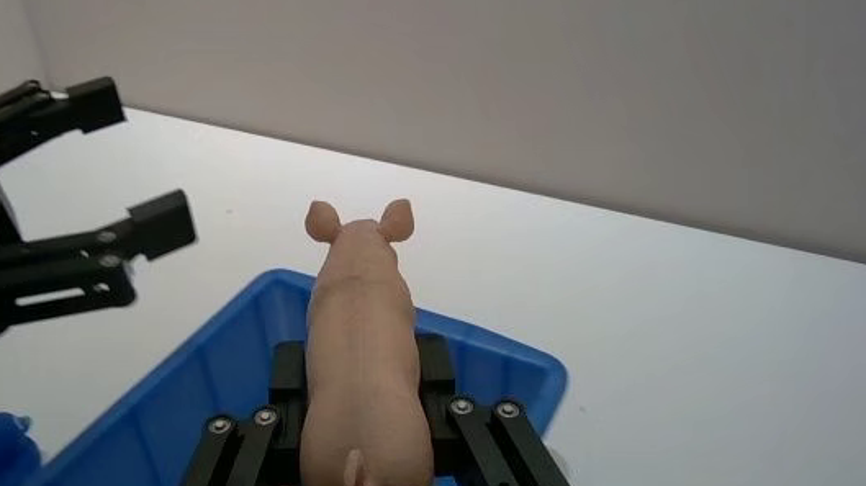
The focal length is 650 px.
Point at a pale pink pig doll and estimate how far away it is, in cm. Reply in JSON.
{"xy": [367, 439], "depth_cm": 12.9}
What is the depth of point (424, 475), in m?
0.13
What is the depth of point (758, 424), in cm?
34.6
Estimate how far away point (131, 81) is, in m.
0.80
